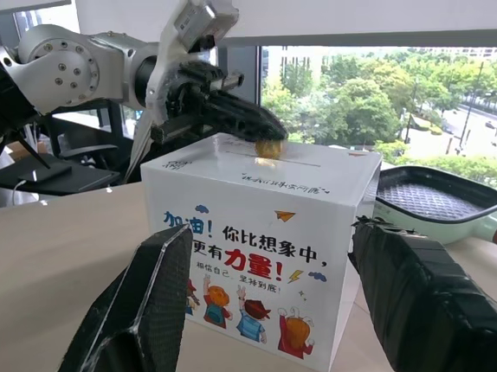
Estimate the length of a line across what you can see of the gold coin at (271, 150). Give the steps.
Actual size ~ 2.2 cm
Endpoints: (255, 150), (282, 150)
Size in pixels = 282 - 255 = 27 px
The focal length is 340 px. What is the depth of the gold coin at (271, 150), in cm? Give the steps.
Depth = focal length * actual size / size in pixels = 340 * 2.2 / 27 = 27.7 cm
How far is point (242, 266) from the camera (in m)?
0.25
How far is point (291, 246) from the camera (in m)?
0.23
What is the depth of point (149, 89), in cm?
28.3
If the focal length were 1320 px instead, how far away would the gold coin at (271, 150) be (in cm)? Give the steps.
Depth = focal length * actual size / size in pixels = 1320 * 2.2 / 27 = 107.6 cm
